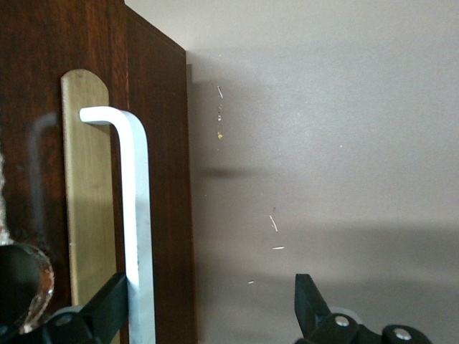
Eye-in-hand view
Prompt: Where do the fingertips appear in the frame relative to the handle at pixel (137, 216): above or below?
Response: Below

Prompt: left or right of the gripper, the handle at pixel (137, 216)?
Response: Left

